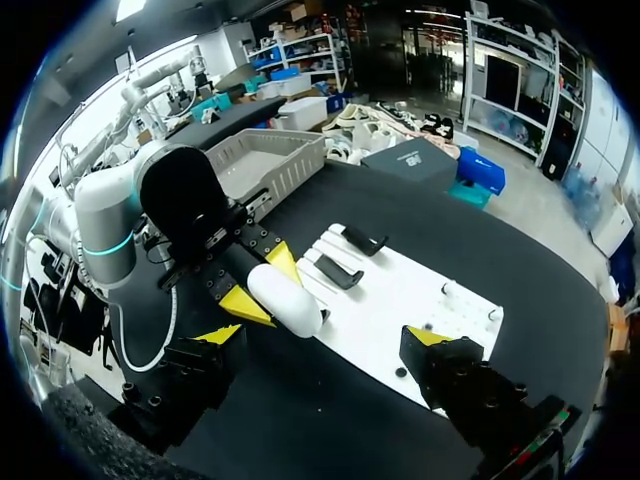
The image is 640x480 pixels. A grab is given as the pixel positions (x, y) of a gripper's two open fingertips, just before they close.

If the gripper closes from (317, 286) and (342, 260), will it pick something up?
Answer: Yes

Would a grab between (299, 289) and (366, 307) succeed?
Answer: No

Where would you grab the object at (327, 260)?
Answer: [[329, 290], [348, 266]]

